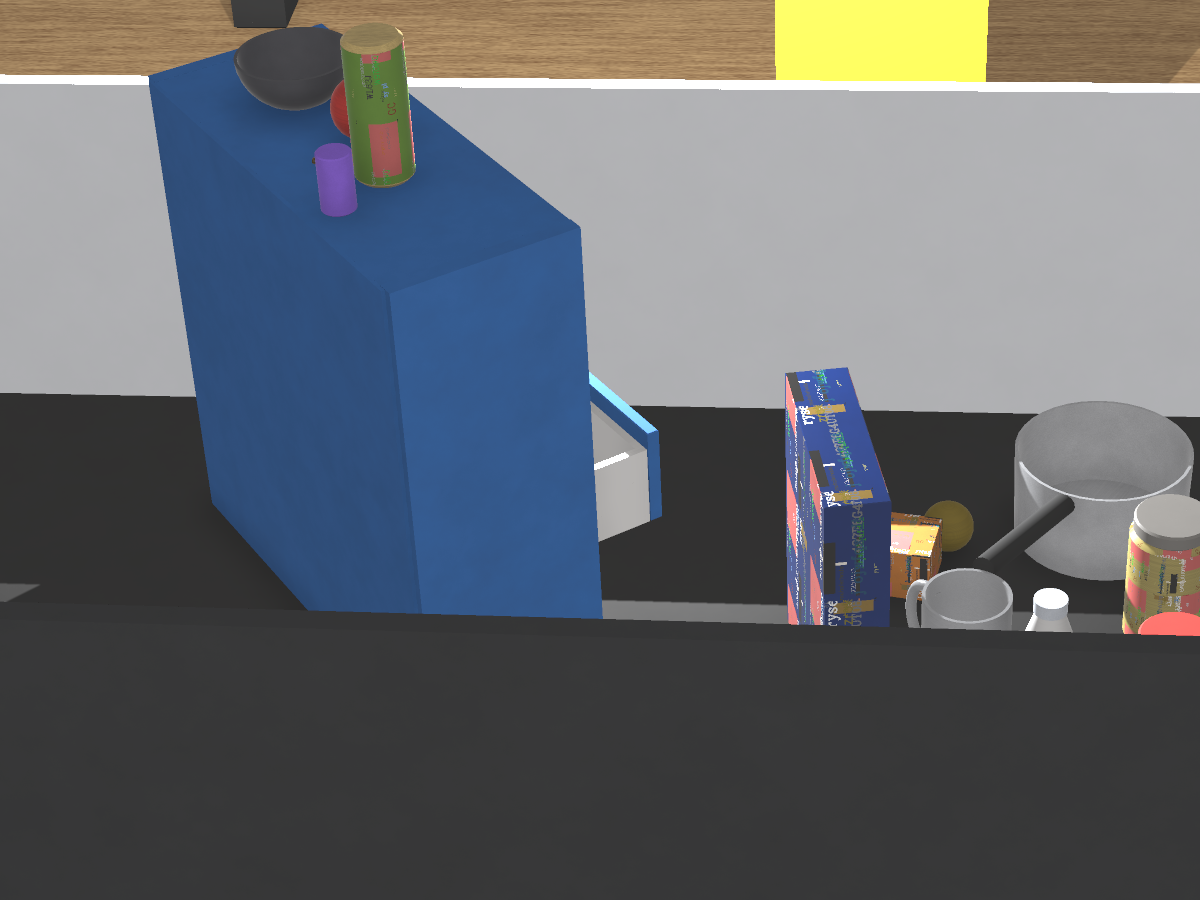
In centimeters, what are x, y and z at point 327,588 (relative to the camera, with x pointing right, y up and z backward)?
(-25.5, -13.0, -266.1)

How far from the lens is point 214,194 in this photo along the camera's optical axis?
256.3 centimetres

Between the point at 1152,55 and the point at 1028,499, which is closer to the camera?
the point at 1028,499

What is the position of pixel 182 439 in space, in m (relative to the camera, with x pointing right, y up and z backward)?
(-0.439, 0.011, -2.987)

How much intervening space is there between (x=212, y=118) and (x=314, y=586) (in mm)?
457

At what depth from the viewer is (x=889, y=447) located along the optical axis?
9.566ft

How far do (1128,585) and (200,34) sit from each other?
2.953m

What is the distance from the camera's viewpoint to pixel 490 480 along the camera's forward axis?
8.003 ft

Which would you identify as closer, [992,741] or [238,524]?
[992,741]

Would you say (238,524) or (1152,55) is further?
(1152,55)

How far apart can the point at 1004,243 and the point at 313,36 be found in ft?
2.518

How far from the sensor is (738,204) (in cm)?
292.1

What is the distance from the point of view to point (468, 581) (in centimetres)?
248.2

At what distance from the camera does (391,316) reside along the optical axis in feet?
7.540

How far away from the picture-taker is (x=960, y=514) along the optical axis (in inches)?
107.80

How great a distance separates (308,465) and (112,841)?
580 mm

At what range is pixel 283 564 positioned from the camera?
108.37 inches
